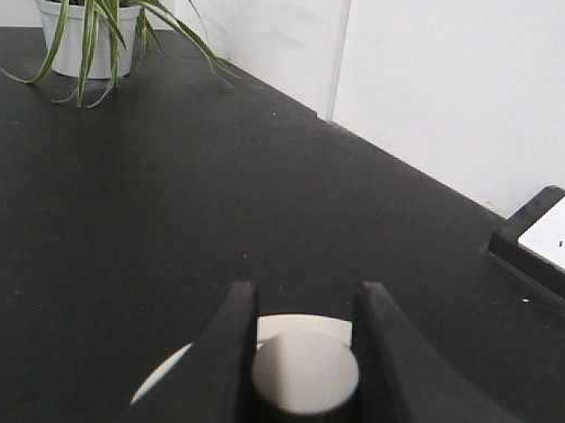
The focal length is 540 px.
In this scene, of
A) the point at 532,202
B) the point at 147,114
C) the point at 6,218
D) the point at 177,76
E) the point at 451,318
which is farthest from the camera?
the point at 177,76

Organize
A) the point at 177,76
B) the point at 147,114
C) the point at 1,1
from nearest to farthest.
the point at 147,114 < the point at 177,76 < the point at 1,1

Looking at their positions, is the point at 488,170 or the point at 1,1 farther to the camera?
the point at 1,1

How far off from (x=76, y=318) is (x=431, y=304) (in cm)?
30.7

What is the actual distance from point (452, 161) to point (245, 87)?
0.50 metres

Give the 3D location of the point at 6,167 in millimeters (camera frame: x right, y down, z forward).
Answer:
(-328, -53, 651)

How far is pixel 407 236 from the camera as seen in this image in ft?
1.98

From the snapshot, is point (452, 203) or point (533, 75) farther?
point (452, 203)

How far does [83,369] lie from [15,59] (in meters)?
0.85

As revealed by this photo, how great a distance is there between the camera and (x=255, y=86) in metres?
1.09

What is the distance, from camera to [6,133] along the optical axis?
0.74 metres

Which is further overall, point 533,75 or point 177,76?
point 177,76

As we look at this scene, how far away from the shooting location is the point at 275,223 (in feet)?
1.97

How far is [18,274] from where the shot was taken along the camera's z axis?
1.556 feet

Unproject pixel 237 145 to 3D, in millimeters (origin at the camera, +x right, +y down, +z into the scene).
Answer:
(-67, -99, 794)

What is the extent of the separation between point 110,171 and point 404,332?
2.058 feet

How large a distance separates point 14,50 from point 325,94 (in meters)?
0.64

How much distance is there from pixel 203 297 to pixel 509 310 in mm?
283

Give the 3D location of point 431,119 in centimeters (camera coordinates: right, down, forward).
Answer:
(21.3, -13.1, 74.8)

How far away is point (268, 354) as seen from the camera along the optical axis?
11.0 centimetres

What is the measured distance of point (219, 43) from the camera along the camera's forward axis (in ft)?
4.18

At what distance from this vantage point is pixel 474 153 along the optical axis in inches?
27.35

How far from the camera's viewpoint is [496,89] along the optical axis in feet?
2.12
